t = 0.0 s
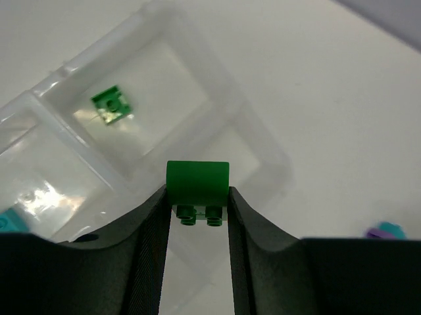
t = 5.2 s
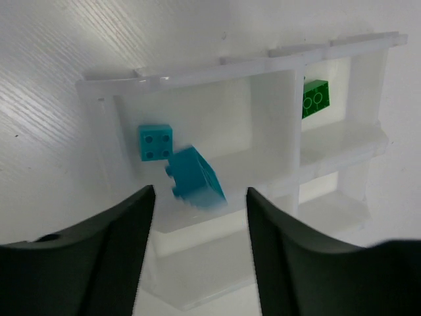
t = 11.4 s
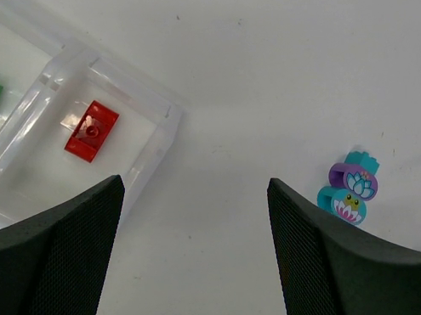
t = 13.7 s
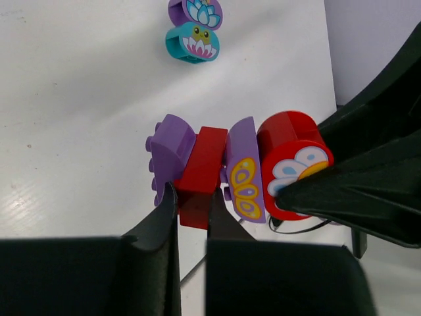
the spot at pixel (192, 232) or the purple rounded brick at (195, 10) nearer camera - the spot at pixel (192, 232)
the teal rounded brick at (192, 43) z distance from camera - 306 mm
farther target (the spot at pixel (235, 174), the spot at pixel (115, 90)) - the spot at pixel (115, 90)
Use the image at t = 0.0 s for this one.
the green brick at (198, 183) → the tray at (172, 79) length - 229 mm
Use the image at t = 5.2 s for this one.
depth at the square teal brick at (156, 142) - 251 mm
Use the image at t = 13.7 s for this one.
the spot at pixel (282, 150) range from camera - 131 mm
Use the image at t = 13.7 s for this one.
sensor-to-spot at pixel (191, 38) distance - 304 mm
